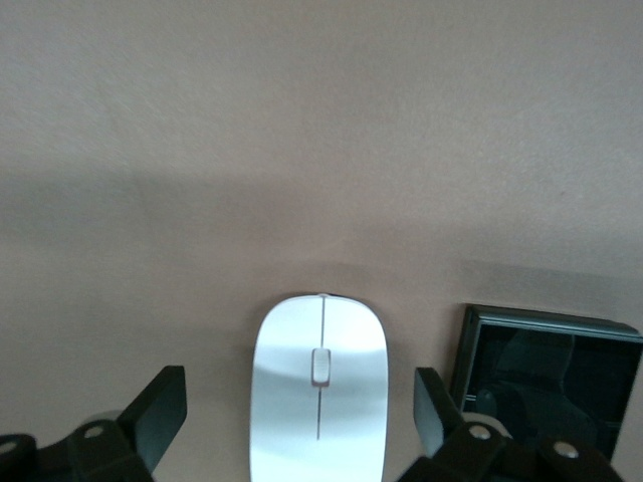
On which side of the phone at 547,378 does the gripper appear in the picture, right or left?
left
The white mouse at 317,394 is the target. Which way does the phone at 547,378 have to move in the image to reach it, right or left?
left
